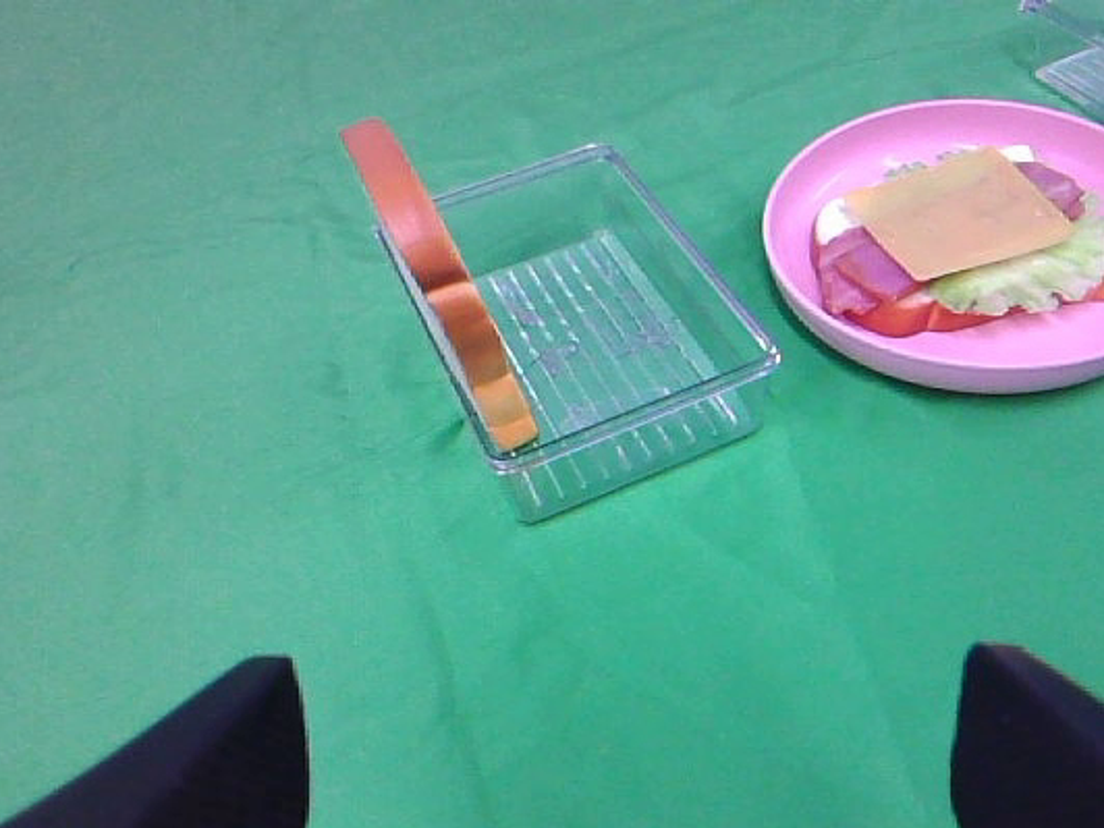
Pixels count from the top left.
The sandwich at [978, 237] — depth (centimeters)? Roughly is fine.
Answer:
49 cm
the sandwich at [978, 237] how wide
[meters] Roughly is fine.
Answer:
0.14 m
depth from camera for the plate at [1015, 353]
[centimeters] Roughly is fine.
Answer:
48 cm
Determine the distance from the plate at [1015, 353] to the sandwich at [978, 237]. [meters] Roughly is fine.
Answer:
0.06 m
